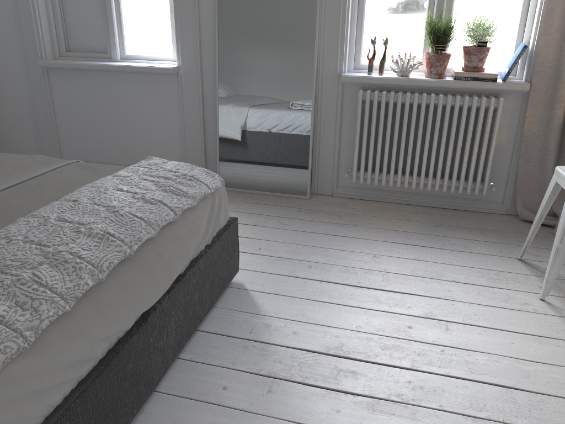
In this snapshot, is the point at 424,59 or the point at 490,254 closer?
the point at 490,254

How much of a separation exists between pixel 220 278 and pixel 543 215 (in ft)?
5.32

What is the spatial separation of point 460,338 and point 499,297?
0.41m

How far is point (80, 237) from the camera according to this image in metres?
1.37

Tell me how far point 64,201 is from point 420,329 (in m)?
1.42

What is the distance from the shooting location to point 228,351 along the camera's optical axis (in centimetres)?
184

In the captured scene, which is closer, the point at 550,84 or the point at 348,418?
the point at 348,418

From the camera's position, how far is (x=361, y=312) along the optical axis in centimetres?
209

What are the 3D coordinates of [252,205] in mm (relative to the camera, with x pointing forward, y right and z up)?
(3215, -198, 34)

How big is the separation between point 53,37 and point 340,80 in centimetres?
219

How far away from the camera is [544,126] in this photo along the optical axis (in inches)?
111

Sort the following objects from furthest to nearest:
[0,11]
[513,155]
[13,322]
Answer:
[0,11]
[513,155]
[13,322]

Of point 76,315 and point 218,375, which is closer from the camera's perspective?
point 76,315

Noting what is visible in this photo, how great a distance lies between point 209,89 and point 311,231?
1288 mm

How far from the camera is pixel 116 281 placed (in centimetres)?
134

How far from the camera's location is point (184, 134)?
3538 mm

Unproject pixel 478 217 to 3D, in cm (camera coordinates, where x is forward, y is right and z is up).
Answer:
(307, 123, -5)

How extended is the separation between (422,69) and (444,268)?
132cm

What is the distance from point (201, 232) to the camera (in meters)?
1.79

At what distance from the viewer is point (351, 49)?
310 cm

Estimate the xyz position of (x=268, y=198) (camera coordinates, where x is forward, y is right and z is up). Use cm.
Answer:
(333, -9, 8)

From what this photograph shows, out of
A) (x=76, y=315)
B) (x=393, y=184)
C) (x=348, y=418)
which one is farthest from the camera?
(x=393, y=184)

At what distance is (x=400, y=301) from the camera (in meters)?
2.17
